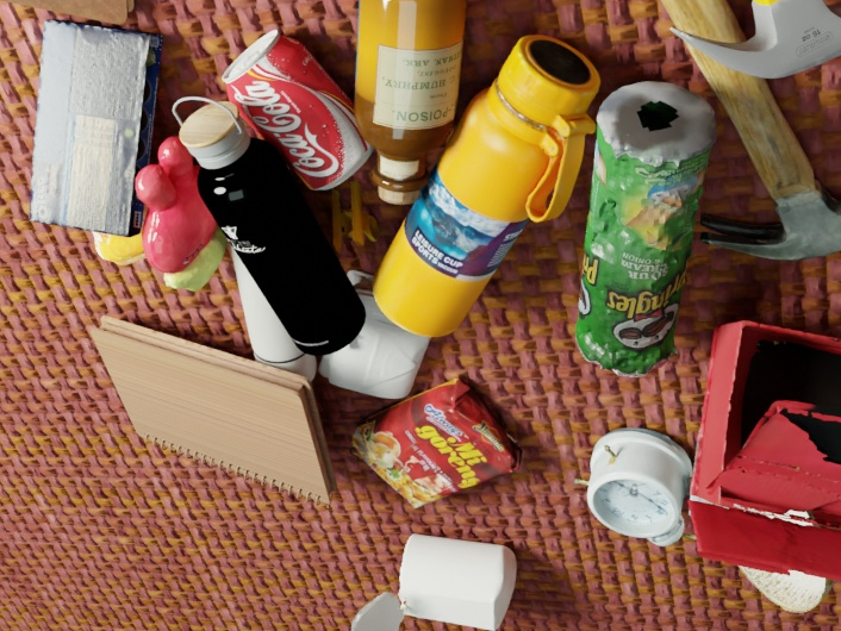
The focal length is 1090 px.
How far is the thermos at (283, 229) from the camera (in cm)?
76.8
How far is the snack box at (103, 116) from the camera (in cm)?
79.8
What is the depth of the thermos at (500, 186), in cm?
75.7
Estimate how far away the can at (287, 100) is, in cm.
76.1
